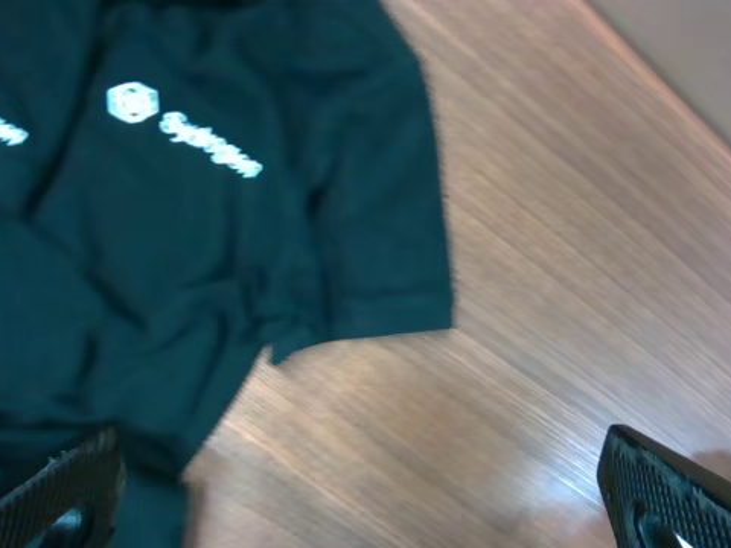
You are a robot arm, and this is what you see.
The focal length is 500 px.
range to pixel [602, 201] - 13.8 inches
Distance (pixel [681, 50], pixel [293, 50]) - 10.3 inches
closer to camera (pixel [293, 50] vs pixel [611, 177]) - Pixel [293, 50]
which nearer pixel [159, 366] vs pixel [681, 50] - Pixel [159, 366]
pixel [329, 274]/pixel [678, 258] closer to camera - Pixel [329, 274]
